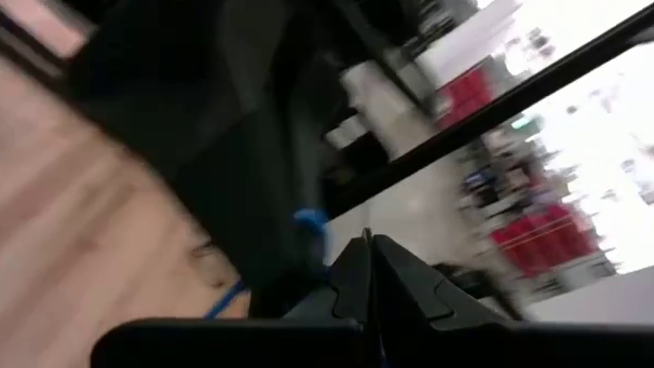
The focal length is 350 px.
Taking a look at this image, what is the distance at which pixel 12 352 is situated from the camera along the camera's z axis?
0.438 metres

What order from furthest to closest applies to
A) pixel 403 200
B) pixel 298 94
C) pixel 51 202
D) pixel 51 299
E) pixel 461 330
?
pixel 403 200, pixel 51 202, pixel 51 299, pixel 298 94, pixel 461 330

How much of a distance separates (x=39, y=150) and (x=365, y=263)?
0.700m

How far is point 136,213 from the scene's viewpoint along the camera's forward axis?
2.170 feet

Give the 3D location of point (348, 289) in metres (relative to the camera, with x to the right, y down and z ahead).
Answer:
(0.004, 0.021, 0.069)

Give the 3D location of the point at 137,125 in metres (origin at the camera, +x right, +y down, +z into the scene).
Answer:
(-0.045, -0.014, 0.083)

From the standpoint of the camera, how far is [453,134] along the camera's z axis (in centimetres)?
62.0

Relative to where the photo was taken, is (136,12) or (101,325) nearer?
(136,12)

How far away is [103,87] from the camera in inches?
3.39

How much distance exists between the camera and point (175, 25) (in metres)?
0.083

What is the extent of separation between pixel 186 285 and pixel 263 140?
66.5 cm

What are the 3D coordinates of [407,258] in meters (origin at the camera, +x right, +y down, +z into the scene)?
(0.020, 0.018, 0.084)

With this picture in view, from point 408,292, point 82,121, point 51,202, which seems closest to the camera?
point 408,292

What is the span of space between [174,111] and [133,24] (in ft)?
0.076

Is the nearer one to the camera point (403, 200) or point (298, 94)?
point (298, 94)

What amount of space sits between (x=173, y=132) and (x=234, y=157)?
1.6cm

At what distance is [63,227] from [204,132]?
0.615 meters

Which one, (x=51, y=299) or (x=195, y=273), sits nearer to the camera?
(x=51, y=299)

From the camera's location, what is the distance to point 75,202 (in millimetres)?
583

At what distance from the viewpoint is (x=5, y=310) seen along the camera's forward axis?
45.2 centimetres

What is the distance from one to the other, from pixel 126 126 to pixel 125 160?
0.712m

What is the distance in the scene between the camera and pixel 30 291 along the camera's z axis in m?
0.480

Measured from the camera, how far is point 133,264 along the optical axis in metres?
0.606
